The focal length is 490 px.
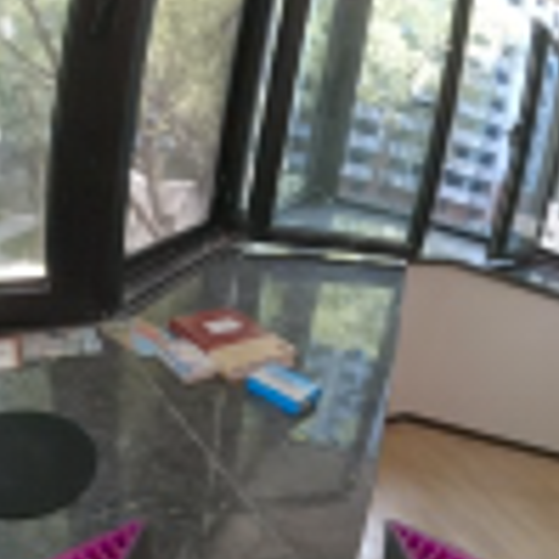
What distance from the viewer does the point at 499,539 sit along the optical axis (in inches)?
66.33

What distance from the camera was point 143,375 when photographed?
79.5 centimetres

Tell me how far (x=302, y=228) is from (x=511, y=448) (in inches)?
67.00

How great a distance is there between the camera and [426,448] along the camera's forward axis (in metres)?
2.221

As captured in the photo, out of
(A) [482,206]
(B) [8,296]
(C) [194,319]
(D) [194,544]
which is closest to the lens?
(D) [194,544]

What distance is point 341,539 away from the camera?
52.3 centimetres

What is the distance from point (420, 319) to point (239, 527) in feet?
6.074

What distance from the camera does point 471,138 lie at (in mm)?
2618

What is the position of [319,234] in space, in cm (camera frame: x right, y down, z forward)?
(13.2, -15.4, 165.1)

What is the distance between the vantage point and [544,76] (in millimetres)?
1870

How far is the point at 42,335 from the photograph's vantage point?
2.818ft

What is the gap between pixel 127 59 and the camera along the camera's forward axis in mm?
769

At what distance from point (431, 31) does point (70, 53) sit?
1.280 metres

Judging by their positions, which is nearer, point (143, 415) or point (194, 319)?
point (143, 415)

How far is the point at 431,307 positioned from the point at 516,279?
16.78 inches

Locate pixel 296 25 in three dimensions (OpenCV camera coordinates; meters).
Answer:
(0.055, -0.783, 1.368)

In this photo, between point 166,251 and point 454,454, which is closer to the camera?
point 166,251

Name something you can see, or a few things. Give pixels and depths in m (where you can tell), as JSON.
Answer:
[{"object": "small box", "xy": [273, 392], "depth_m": 0.777}, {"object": "glass counter", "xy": [172, 482]}]
